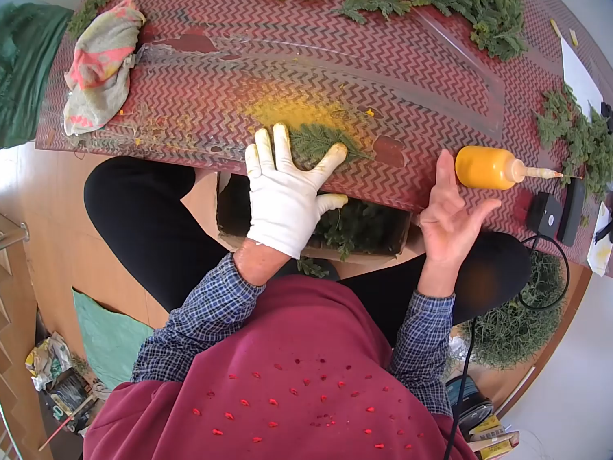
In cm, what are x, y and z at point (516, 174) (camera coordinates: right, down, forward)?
(25.1, -6.5, 21.5)

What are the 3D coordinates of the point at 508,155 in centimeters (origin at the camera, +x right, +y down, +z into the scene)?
(26.2, -9.5, 23.5)

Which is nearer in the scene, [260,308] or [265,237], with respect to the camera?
[265,237]

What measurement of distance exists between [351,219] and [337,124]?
0.24m

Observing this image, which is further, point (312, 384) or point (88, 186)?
point (88, 186)

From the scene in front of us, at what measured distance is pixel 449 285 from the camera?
0.979ft

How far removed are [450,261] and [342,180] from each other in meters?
0.18

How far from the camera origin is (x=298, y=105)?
31.3 centimetres

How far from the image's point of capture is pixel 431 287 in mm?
303

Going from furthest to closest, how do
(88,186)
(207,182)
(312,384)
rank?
(207,182)
(88,186)
(312,384)

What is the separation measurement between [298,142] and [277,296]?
0.710ft

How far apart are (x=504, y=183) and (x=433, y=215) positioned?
113 millimetres

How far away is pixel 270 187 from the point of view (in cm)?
29.5

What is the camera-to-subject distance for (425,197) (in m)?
0.34

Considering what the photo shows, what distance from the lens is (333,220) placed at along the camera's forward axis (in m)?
0.53

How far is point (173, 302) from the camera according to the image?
0.39 metres

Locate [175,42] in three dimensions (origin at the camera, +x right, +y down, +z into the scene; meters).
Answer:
(-0.212, -0.305, 0.281)

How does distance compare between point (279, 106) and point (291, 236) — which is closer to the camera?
point (291, 236)

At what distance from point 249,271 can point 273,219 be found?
0.07m

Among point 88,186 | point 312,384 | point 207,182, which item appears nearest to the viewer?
point 312,384

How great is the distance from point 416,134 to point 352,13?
0.699 feet

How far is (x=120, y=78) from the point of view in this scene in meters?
0.27

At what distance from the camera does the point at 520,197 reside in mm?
343
